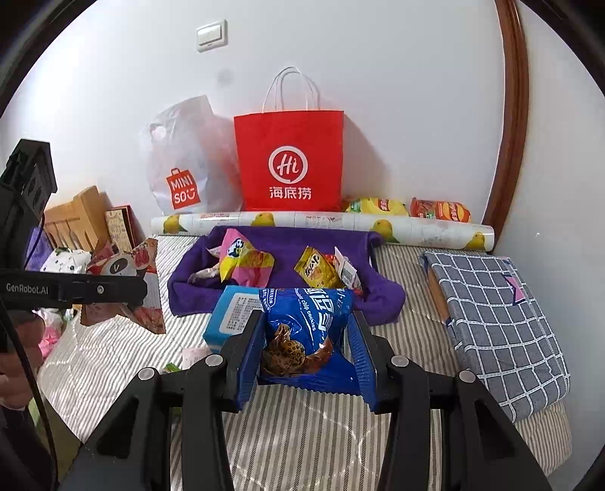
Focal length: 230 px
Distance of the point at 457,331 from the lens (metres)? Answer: ~0.263m
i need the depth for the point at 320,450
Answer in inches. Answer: ~6.9in
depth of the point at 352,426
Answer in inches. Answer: ~7.7in
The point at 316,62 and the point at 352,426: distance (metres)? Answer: ~0.662m
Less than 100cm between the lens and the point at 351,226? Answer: Yes
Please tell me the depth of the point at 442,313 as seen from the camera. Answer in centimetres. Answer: ~31.7cm
